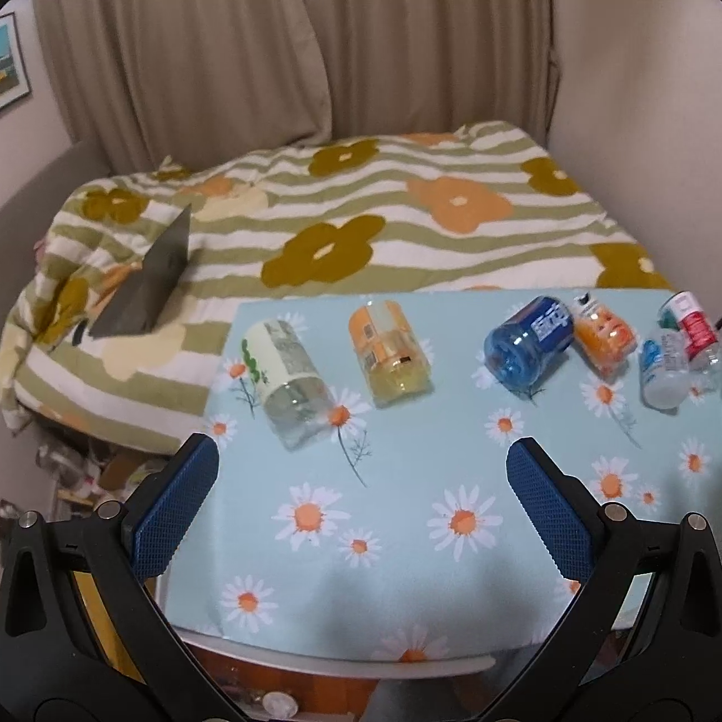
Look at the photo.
Let's figure out how wide the green-label cup near <284, 378> is.
A: 5.6 centimetres
B: 24.0 centimetres
C: 2.7 centimetres
D: 11.6 centimetres
A

The orange cup near <603, 336> or the striped floral quilt near <367, 222>, farther from camera?
A: the orange cup
B: the striped floral quilt
B

How long is the yellow cup near <392, 353> physically?
A: 19.2 centimetres
B: 10.2 centimetres
B

I need the width of the yellow cup near <392, 353>.
A: 1.2 centimetres
B: 2.6 centimetres
C: 5.5 centimetres
C

i need the depth for the half-open laptop near <156, 284>
A: 126.5 centimetres
B: 66.0 centimetres
C: 17.9 centimetres
D: 34.4 centimetres
B

Next: the daisy-print tablecloth near <422, 556> or the blue cup near <528, 345>, which is closer to the camera?
A: the daisy-print tablecloth
B: the blue cup
A

